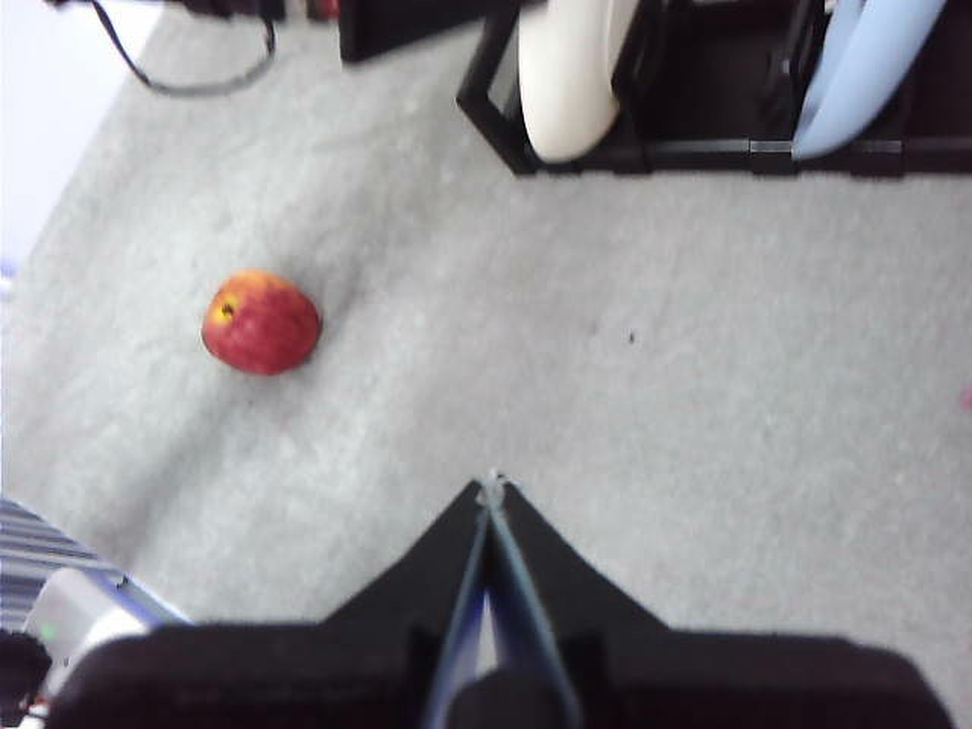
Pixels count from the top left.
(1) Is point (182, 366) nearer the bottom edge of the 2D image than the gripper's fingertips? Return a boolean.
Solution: False.
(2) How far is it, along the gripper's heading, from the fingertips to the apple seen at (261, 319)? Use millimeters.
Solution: 327 millimeters or so.
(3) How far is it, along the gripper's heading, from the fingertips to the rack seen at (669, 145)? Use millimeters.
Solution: 300 millimeters or so.
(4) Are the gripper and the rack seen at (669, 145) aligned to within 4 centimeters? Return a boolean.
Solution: false
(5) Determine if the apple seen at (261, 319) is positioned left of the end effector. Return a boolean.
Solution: true
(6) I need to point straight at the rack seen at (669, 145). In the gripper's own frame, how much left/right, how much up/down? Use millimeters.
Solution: Move 100 millimeters right and 46 millimeters up.
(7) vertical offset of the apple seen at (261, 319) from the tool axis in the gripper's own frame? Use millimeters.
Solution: The gripper should go 68 millimeters down.
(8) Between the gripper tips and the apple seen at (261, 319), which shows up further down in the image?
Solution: In the image, the gripper tips appear further down.
